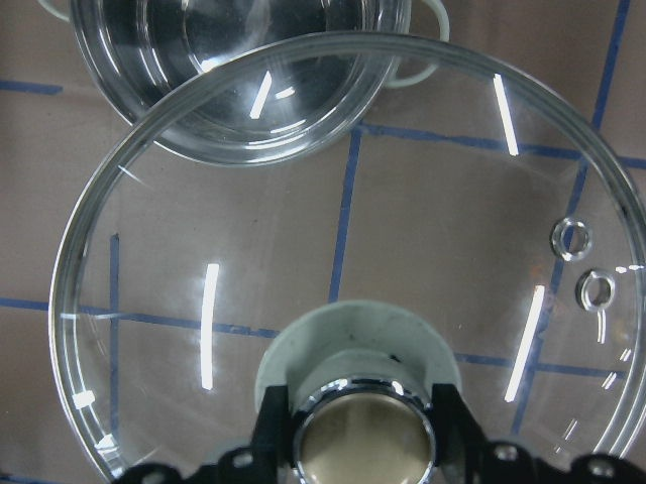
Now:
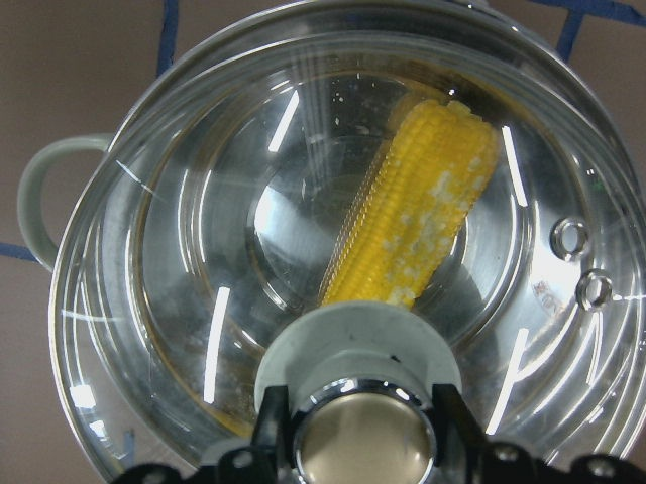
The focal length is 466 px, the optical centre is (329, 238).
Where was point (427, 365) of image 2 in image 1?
moved
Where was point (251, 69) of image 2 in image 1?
out of view
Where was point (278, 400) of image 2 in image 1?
on the gripper
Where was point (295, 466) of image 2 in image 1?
moved
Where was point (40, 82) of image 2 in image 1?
out of view
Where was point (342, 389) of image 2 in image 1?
moved
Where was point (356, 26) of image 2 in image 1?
out of view
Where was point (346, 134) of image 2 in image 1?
out of view
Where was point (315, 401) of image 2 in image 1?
moved
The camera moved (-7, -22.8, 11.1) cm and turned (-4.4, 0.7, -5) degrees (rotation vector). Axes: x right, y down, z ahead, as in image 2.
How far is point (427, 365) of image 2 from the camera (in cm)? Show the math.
Match in image 1: it moved, so can't triangulate
Depth ≈ 16.3 cm
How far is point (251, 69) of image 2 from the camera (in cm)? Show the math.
Match in image 1: out of view, so can't triangulate
Depth ≈ 18.1 cm
